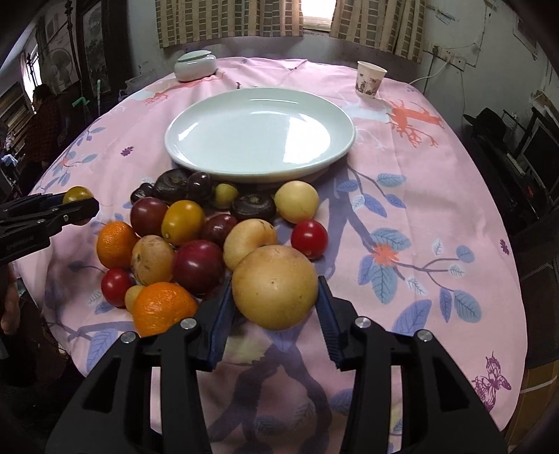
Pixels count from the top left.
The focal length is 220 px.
- Is the spot at pixel [351, 89] further back in the scene than the spot at pixel [236, 255]? Yes or no?
- Yes
- What is the distance between the spot at pixel [205, 237] and the spot at pixel [331, 301], measured point to point?
- Approx. 11.0 cm
- Depth check: which is nearer the camera, the spot at pixel [197, 54] or the spot at pixel [394, 248]?
- The spot at pixel [394, 248]
- Estimate the extra distance from the camera to the spot at pixel [425, 210] compared with the spot at pixel [331, 301].
- Approx. 11.1 cm
